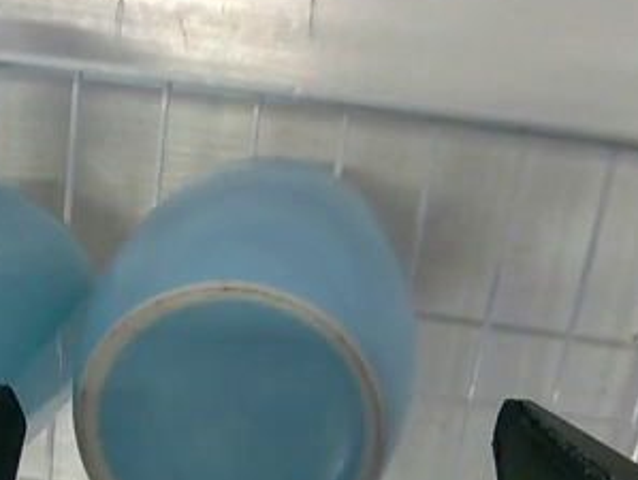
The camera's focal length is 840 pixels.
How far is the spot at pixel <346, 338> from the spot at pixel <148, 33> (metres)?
About 0.172 metres.
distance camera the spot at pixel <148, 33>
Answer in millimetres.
About 285 millimetres.
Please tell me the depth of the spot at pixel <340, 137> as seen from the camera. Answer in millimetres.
About 291 millimetres.
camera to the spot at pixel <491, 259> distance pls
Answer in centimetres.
About 29.9 centimetres.
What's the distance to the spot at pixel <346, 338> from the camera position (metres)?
About 0.150 metres.
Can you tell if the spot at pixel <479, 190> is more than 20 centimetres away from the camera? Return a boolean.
True
